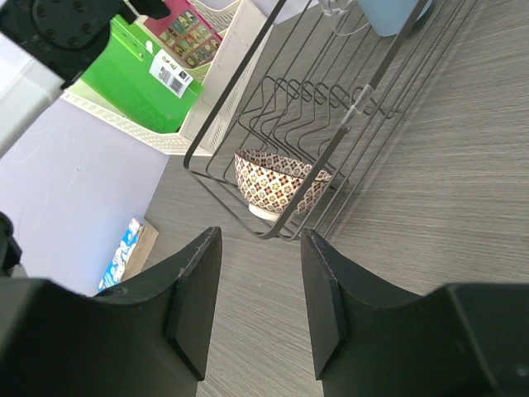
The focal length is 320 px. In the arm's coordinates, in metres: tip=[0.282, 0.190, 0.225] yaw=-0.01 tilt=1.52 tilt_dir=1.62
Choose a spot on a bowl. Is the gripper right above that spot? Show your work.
Bowl: pixel (269, 177)
Where the gripper would land: (429, 324)
Offset right in the image ≈ -0.074 m
Offset up in the image ≈ 0.128 m
Image right, in the arm's axes = (cos(yaw), sin(yaw)) = (cos(-0.01), sin(-0.01)) = (1.000, -0.010)
Image up, in the arm's axes = (-sin(yaw), cos(yaw)) = (0.010, 1.000)
Move = offset right × image right + offset up × image up = -0.074 × (1.000, -0.010) + 0.128 × (0.010, 1.000) = (-0.073, 0.129) m
Goal = tip + move = (0.282, 0.190) + (-0.073, 0.129) = (0.209, 0.319) m
Length of the move = √((-0.073)² + 0.129²) = 0.148 m
Lined up (within 0.02 m)? 0.148 ≥ 0.02, so no
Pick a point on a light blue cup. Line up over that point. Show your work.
Light blue cup: pixel (386, 16)
Where the gripper would land: (429, 324)
Offset right in the image ≈ 0.069 m, after correcting for the viewing angle (in raw pixels, the point is left of the landing spot)
Offset up in the image ≈ 0.324 m
Image right, in the arm's axes = (cos(yaw), sin(yaw)) = (cos(-0.01), sin(-0.01)) = (1.000, -0.010)
Image up, in the arm's axes = (-sin(yaw), cos(yaw)) = (0.010, 1.000)
Move = offset right × image right + offset up × image up = 0.069 × (1.000, -0.010) + 0.324 × (0.010, 1.000) = (0.072, 0.323) m
Goal = tip + move = (0.282, 0.190) + (0.072, 0.323) = (0.354, 0.513) m
Length of the move = √(0.072² + 0.323²) = 0.331 m
Lined up before the move (within 0.02 m)? 0.331 ≥ 0.02, so no
